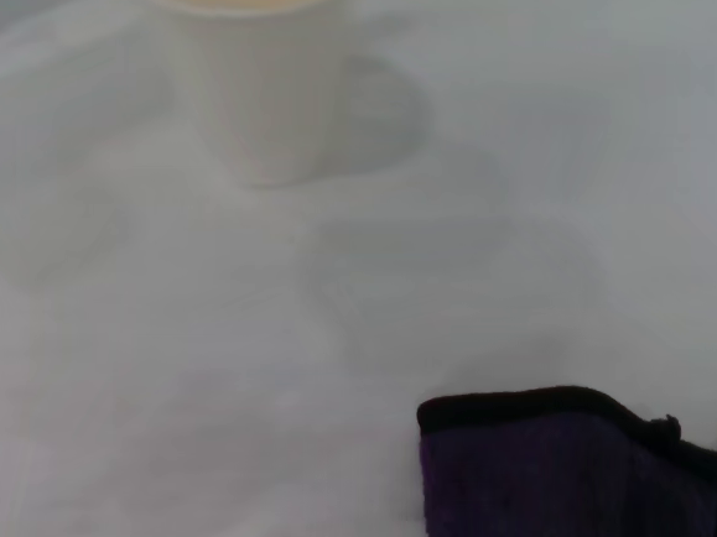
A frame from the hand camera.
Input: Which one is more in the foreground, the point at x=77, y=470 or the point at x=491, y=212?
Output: Pretty sure it's the point at x=77, y=470.
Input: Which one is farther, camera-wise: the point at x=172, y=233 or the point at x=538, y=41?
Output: Farther: the point at x=538, y=41
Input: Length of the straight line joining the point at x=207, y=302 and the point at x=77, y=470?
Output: roughly 6.7cm
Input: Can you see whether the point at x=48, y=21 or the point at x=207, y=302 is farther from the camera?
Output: The point at x=48, y=21.
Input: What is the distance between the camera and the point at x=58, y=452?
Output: 23.3cm, roughly.
